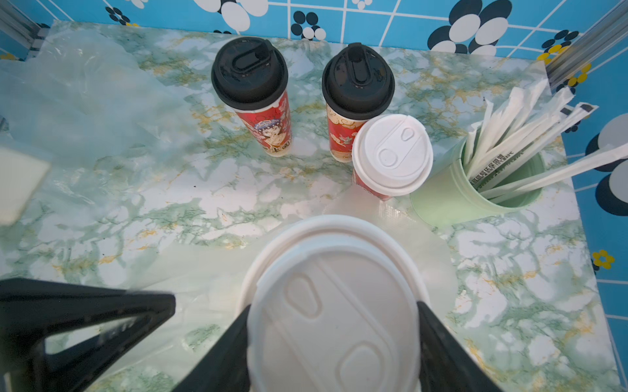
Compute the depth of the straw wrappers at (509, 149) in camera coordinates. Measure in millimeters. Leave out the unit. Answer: 285
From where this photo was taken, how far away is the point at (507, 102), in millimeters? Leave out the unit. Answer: 257
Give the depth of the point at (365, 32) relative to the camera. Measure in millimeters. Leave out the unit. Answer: 470
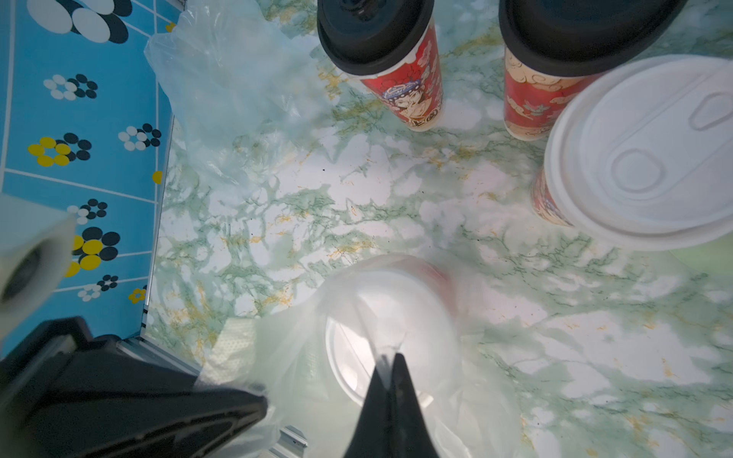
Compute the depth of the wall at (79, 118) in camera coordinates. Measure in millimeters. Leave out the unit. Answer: 448
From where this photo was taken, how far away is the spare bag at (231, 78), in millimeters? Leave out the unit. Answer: 451
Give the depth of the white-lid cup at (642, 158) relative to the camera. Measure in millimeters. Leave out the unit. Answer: 123
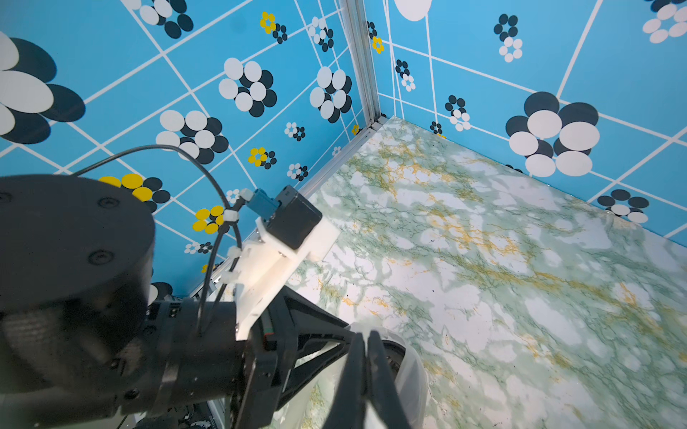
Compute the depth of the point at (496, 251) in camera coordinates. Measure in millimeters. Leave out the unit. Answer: 473
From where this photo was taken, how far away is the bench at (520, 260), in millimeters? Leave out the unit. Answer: 458
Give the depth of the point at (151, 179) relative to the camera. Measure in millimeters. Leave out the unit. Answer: 428
